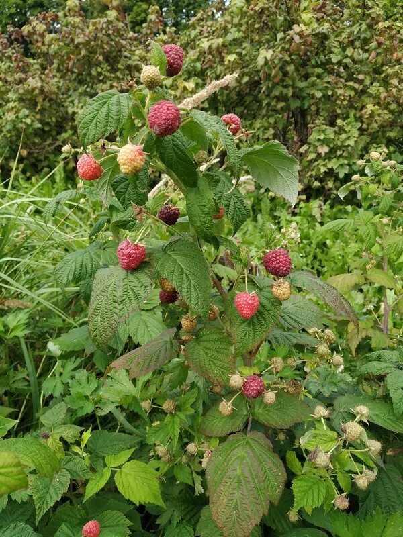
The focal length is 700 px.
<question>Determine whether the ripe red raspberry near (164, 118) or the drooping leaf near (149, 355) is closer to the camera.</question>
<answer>ripe red raspberry</answer>
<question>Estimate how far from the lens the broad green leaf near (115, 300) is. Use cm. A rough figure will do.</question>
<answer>44</answer>
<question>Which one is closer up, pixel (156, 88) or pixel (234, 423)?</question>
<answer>pixel (156, 88)</answer>
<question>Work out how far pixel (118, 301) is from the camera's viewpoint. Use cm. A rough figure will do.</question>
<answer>43</answer>
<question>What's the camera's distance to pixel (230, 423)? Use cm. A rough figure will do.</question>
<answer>49</answer>
